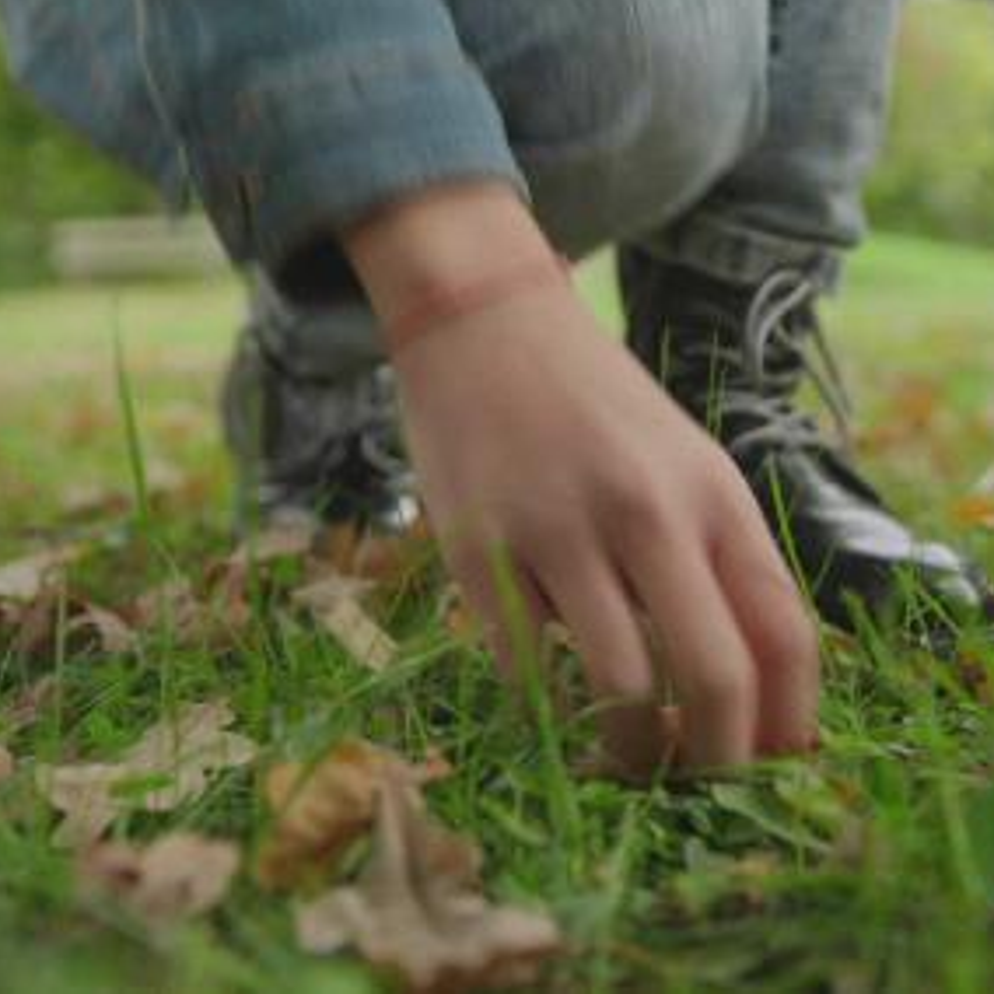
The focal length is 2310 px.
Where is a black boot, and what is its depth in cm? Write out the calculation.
Pixel: (782, 439)
Edges: (631, 250), (936, 631)
Size in the image = √((936 - 631)² + (631 - 250)²) = 488 px
Real size ≈ 20.6 cm
Depth = focal length · real size / size in the image = 2310 · 20.6 / 488 = 97.5 cm
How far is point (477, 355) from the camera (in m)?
0.676
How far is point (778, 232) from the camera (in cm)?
105.3
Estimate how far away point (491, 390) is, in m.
0.672
